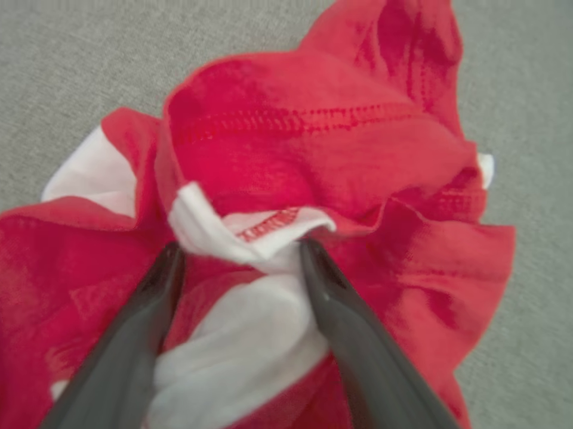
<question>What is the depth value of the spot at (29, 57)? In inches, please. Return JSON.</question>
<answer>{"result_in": 4.0}</answer>
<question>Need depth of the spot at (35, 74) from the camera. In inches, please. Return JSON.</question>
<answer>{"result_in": 4.0}</answer>
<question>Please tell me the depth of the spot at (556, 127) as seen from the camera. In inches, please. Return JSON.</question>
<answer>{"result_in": 7.0}</answer>
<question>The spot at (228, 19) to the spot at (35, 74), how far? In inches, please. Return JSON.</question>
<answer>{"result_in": 3.2}</answer>
